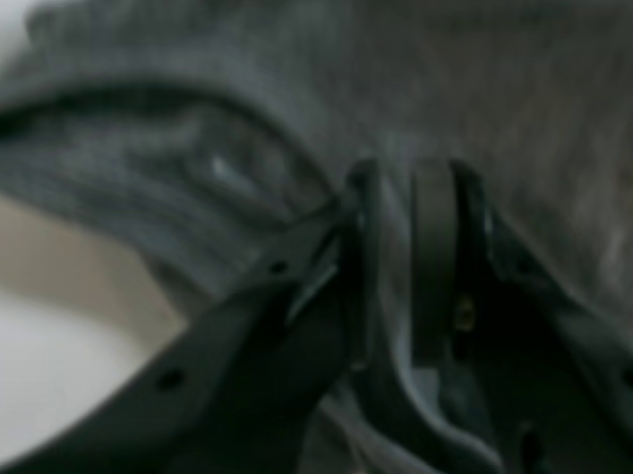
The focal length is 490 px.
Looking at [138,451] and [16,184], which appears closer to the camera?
[138,451]

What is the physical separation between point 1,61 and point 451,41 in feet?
0.568

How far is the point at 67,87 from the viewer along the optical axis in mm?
172

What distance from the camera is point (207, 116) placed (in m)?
0.167

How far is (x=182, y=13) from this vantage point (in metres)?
0.177

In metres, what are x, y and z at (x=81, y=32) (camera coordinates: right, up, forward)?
(-0.079, 0.070, 0.181)

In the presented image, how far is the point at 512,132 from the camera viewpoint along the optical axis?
0.500 feet

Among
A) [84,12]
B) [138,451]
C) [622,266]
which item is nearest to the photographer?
[138,451]

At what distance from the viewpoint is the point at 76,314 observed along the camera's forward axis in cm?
19.5

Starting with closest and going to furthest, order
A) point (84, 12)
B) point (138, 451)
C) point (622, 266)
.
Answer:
point (138, 451) → point (622, 266) → point (84, 12)

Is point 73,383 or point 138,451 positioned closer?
point 138,451

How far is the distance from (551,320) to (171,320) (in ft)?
0.486

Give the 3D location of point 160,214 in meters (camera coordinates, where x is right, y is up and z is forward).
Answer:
(-0.047, 0.007, 0.162)

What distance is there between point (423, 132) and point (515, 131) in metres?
0.031

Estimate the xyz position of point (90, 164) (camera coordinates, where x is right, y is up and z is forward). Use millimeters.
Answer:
(-69, 23, 168)

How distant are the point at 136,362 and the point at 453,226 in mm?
139

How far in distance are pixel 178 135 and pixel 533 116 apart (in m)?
0.117

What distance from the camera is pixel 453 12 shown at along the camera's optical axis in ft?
0.528

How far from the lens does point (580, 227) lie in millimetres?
142

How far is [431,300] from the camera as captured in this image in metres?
0.093

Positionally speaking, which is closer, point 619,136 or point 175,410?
point 175,410

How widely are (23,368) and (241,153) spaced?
11.3 cm

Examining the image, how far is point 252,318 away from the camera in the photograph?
75 millimetres
